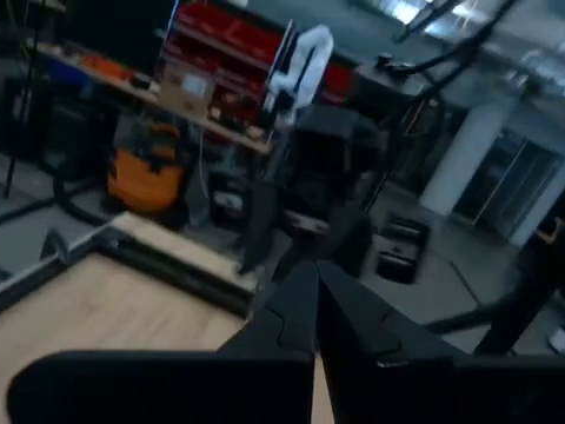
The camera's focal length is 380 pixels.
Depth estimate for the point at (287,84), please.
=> 2.55m
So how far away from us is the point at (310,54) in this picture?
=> 2.45m
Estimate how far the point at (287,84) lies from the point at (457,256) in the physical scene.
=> 3.49m
